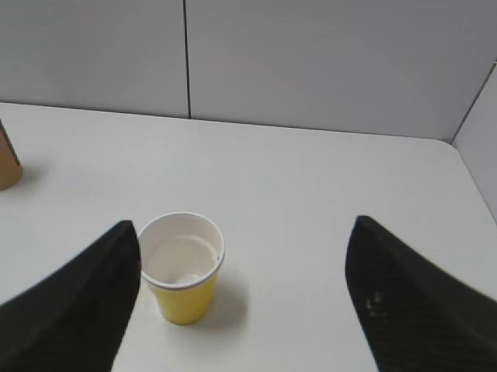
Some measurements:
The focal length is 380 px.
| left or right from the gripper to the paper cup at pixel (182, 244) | left |
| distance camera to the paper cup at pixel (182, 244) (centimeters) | 34.2 |
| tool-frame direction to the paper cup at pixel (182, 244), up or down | down |
